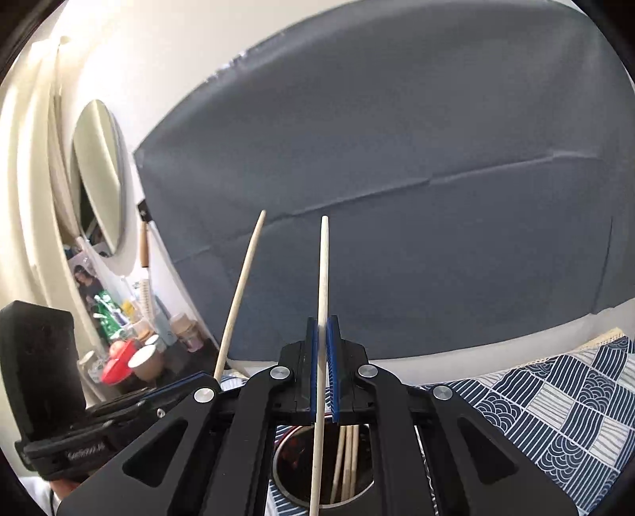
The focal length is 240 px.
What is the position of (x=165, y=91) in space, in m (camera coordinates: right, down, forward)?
(-0.322, -0.369, 0.347)

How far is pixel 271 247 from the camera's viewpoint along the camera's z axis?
41.1cm

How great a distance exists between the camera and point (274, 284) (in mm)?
444

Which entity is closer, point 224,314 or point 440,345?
point 440,345

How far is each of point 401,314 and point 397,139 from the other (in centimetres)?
27.0

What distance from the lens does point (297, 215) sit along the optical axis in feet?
1.21

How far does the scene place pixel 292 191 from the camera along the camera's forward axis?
0.36 meters

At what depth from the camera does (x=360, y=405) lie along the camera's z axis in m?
0.07

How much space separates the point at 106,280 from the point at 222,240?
2.690ft

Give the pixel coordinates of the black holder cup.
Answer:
(324,472)

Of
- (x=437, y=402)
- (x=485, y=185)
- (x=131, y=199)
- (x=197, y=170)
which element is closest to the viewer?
(x=437, y=402)

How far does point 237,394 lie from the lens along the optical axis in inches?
2.82

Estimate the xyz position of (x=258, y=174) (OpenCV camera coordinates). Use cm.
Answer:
(-9.3, -14.3, 36.3)

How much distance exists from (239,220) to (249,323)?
0.24 meters

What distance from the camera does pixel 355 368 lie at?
8.2 centimetres

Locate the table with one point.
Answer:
[556, 401]

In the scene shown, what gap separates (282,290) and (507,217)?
1.294ft

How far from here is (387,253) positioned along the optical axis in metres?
0.35

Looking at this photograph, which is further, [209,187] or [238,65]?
[209,187]
